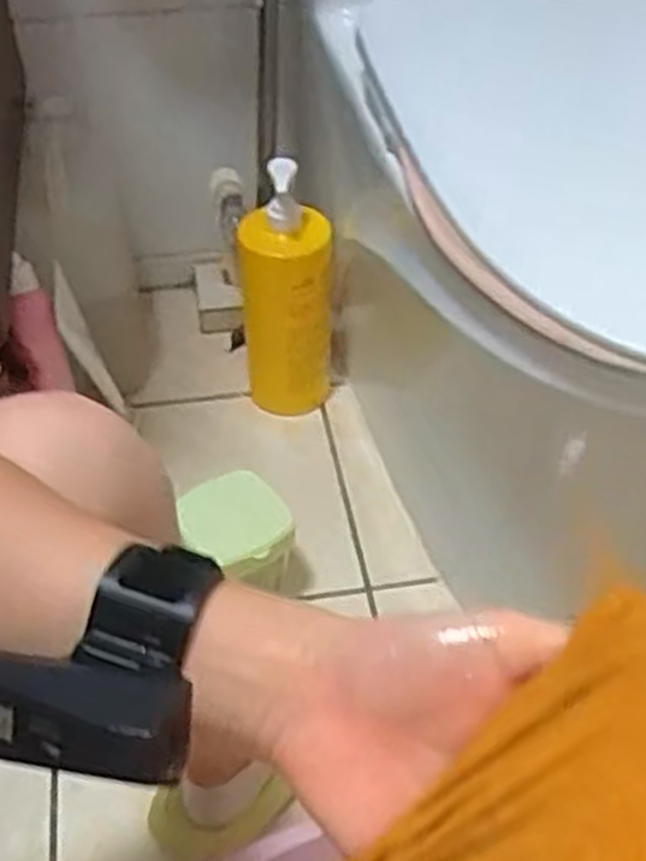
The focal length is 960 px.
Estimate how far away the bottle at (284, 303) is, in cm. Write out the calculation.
Edges: (284, 158), (284, 417)
Actual size ≈ 28.3 cm
Size in the image = 417 - 158 = 259 px
Distance from the camera = focal length · actual size / size in the image = 960 · 28.3 / 259 = 104.9 cm
